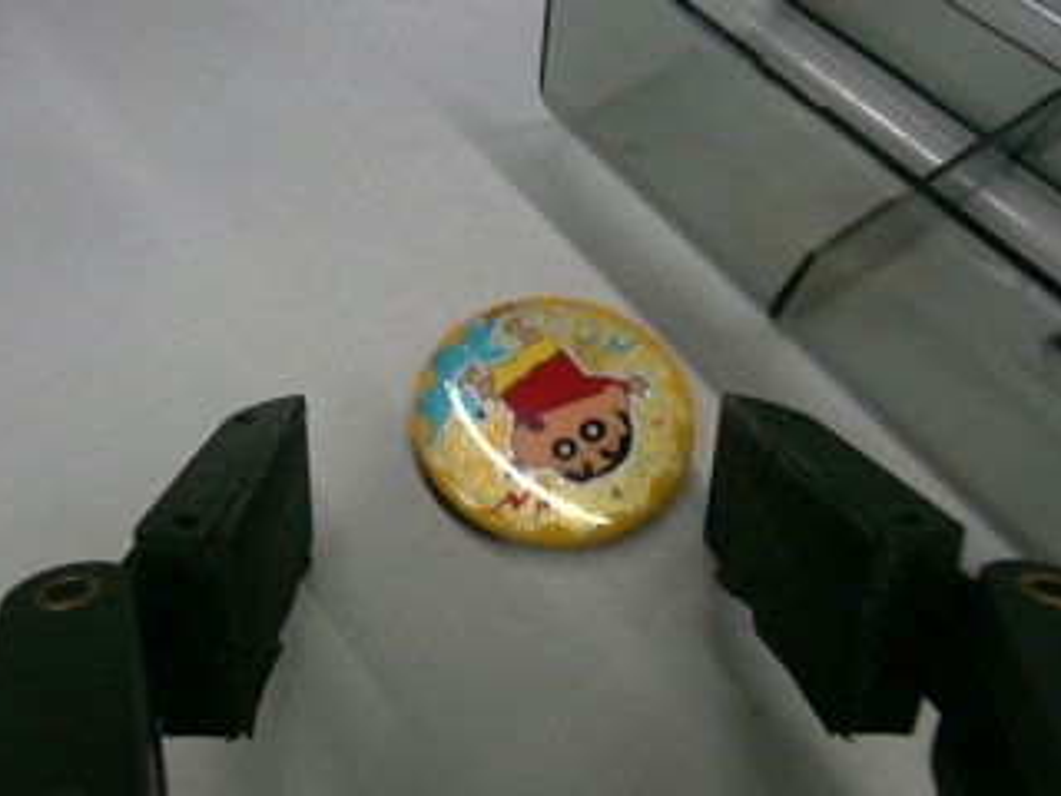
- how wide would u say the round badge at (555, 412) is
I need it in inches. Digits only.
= 1.7
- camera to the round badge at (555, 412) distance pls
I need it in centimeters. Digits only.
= 11.1
